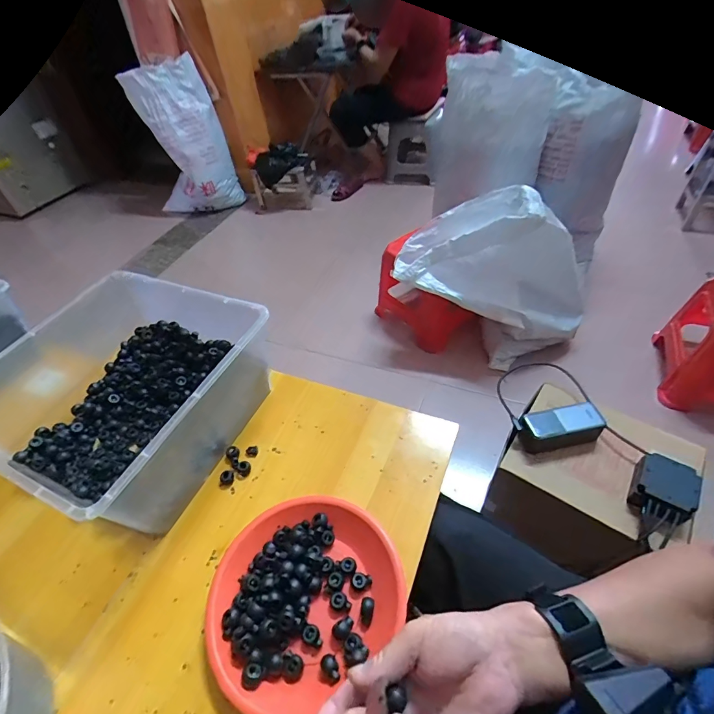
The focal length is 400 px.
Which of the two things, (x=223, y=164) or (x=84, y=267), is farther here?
(x=84, y=267)

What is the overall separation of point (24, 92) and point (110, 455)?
1927 millimetres

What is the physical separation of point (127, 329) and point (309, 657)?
0.541m

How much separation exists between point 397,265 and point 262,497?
29.84 inches

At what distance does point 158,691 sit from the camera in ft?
1.240

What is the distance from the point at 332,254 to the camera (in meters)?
2.023

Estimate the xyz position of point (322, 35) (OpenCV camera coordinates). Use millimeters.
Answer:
(-128, -1213, 1501)

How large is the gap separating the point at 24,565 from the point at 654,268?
1818mm

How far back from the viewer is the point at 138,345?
611 millimetres

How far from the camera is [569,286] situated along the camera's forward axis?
1.158m

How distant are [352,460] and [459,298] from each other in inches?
27.62

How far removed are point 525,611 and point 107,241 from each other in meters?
2.348

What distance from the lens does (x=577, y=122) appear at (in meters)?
0.956

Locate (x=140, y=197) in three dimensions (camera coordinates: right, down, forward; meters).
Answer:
(-0.987, -0.730, 1.818)

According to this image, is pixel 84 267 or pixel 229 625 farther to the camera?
pixel 84 267

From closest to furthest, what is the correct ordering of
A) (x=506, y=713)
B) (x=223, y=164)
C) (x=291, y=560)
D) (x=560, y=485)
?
(x=506, y=713)
(x=291, y=560)
(x=560, y=485)
(x=223, y=164)

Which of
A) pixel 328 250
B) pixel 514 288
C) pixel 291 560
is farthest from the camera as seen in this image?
pixel 328 250

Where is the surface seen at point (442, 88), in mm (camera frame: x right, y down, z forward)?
(241, -760, 1126)

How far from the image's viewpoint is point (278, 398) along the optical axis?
58.4 centimetres

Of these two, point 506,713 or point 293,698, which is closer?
point 506,713

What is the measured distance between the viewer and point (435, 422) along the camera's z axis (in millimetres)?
539

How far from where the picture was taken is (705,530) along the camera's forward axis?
0.909 metres

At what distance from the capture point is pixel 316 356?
4.072ft
